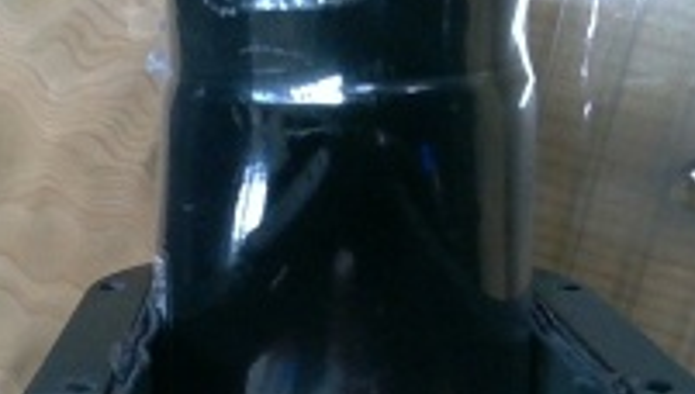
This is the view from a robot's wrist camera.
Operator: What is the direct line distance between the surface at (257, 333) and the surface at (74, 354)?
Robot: 19 mm.
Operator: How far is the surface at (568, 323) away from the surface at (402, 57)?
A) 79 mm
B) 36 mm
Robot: B)
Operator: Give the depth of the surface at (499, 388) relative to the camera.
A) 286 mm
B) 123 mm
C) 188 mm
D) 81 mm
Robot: D)
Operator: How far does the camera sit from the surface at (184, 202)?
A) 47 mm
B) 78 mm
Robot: B)
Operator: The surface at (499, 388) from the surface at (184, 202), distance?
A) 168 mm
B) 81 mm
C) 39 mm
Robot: C)
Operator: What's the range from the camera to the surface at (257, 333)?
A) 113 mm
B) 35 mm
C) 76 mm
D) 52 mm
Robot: C)
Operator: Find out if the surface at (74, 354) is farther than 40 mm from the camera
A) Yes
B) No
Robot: A)
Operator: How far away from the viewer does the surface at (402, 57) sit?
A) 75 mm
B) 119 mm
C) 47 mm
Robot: A)
